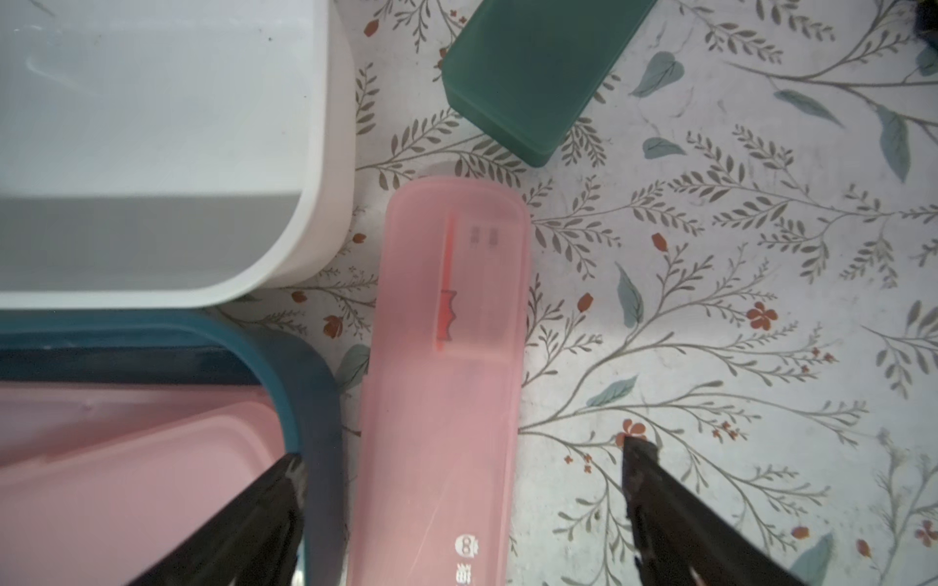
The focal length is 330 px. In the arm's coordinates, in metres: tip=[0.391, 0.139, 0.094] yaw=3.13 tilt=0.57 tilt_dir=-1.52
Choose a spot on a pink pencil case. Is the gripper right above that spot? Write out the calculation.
Pink pencil case: at (441, 389)
Spot straight below the gripper: (472, 409)
Error right in the image: about -0.016 m
Error up in the image: about 0.010 m
Image right, in the arm's axes = (cos(yaw), sin(yaw)) = (cos(3.13), sin(3.13)) = (-1.000, 0.012)
Image up, in the arm's axes = (-sin(yaw), cos(yaw)) = (-0.012, -1.000)
Move = error right * image right + error up * image up = -0.016 * (-1.000, 0.012) + 0.010 * (-0.012, -1.000) = (0.016, -0.010) m
Goal = tip + move = (0.391, 0.139) + (0.016, -0.010) = (0.407, 0.129) m
Length of the move = sqrt(0.016^2 + (-0.010)^2) = 0.019 m
Lined up (within 0.02 m)? 0.019 < 0.02, so yes
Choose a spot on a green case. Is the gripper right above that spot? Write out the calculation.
Green case: at (532, 55)
Spot straight below the gripper: (472, 409)
Error right in the image: about 0.030 m
Error up in the image: about 0.165 m
Image right, in the arm's axes = (cos(yaw), sin(yaw)) = (cos(3.13), sin(3.13)) = (-1.000, 0.012)
Image up, in the arm's axes = (-sin(yaw), cos(yaw)) = (-0.012, -1.000)
Move = error right * image right + error up * image up = 0.030 * (-1.000, 0.012) + 0.165 * (-0.012, -1.000) = (-0.032, -0.165) m
Goal = tip + move = (0.391, 0.139) + (-0.032, -0.165) = (0.359, -0.026) m
Length of the move = sqrt((-0.032)^2 + (-0.165)^2) = 0.168 m
Lined up (within 0.02 m)? 0.168 >= 0.02, so no
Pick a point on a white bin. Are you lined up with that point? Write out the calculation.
White bin: at (177, 111)
Spot straight below the gripper: (472, 409)
Error right in the image: about -0.171 m
Error up in the image: about 0.153 m
Image right, in the arm's axes = (cos(yaw), sin(yaw)) = (cos(3.13), sin(3.13)) = (-1.000, 0.012)
Image up, in the arm's axes = (-sin(yaw), cos(yaw)) = (-0.012, -1.000)
Move = error right * image right + error up * image up = -0.171 * (-1.000, 0.012) + 0.153 * (-0.012, -1.000) = (0.169, -0.155) m
Goal = tip + move = (0.391, 0.139) + (0.169, -0.155) = (0.560, -0.016) m
Length of the move = sqrt(0.169^2 + (-0.155)^2) = 0.229 m
Lined up (within 0.02 m)? 0.229 >= 0.02, so no
